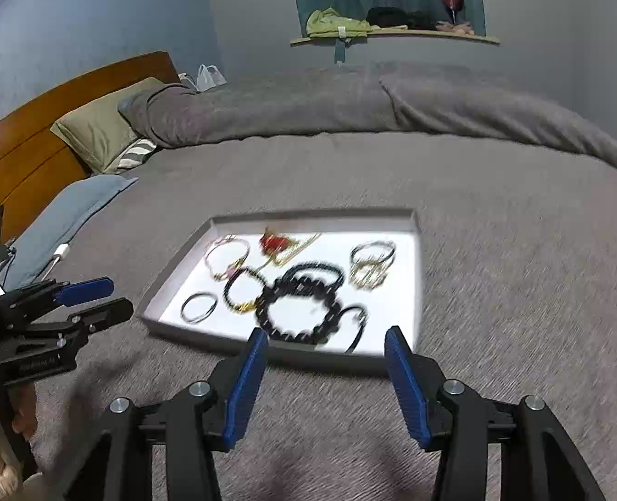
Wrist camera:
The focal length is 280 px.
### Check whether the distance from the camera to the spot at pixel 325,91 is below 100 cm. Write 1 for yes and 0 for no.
1

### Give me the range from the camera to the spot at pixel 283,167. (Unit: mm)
580 mm

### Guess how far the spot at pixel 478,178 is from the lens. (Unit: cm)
41.0 cm

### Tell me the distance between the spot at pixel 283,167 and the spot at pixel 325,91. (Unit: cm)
34.6 cm

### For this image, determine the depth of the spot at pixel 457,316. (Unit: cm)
22.3 cm

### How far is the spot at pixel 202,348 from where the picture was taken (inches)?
10.0 in

